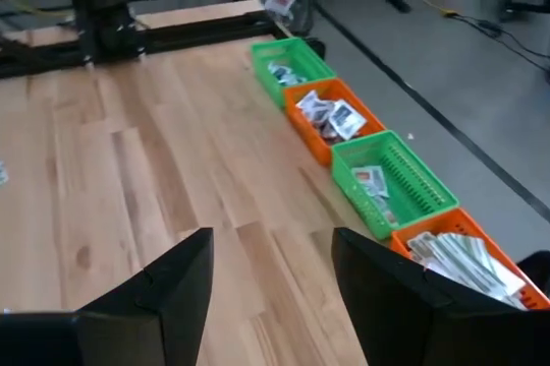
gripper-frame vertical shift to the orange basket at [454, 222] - down 0.144 m
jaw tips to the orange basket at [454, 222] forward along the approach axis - 0.289 m
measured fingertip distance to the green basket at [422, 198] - 0.437 m
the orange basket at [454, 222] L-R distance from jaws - right 0.262 m
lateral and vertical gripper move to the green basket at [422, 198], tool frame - right 0.241 m; down 0.132 m
